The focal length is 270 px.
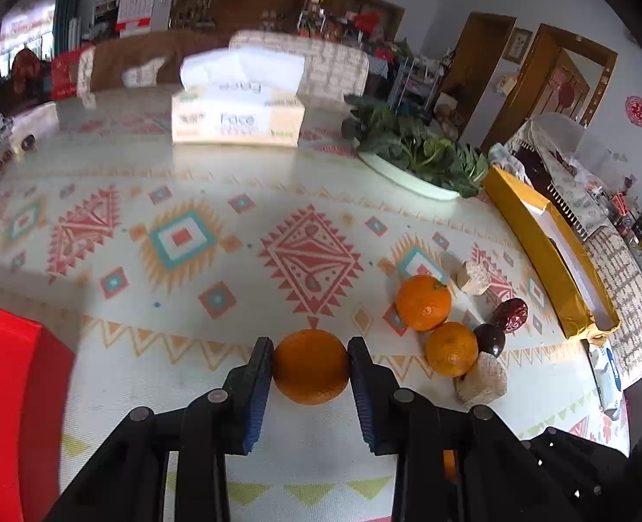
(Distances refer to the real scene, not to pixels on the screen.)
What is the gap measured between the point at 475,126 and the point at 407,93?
49.05 inches

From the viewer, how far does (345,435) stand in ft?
0.371

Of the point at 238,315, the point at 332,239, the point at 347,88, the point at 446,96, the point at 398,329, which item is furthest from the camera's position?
the point at 446,96

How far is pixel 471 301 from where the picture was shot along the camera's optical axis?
0.654 ft

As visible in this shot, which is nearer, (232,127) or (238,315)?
(238,315)

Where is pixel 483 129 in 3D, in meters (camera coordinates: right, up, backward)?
(1.728, 1.409, -2.204)

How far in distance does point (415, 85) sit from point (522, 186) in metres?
3.615

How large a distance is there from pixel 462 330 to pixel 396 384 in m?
0.077

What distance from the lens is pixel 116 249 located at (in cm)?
14.4

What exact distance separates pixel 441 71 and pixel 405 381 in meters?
4.095

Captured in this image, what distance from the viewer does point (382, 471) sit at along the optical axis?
0.103 m

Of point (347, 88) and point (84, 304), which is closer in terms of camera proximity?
point (84, 304)

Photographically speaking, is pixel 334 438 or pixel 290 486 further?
pixel 334 438

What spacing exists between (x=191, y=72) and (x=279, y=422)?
31.5 centimetres

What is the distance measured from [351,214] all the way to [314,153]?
107mm

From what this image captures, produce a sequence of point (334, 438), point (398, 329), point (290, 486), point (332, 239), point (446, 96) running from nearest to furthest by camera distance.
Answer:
point (290, 486)
point (334, 438)
point (398, 329)
point (332, 239)
point (446, 96)

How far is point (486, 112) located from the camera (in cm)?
214.1

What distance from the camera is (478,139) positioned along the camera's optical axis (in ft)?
7.559

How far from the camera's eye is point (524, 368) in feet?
0.551

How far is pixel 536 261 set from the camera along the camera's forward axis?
27.6cm

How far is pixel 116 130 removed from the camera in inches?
9.70

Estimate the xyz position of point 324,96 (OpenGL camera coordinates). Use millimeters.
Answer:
(13, 483, -682)

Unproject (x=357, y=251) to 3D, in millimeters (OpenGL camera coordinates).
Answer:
(28, 7, -200)
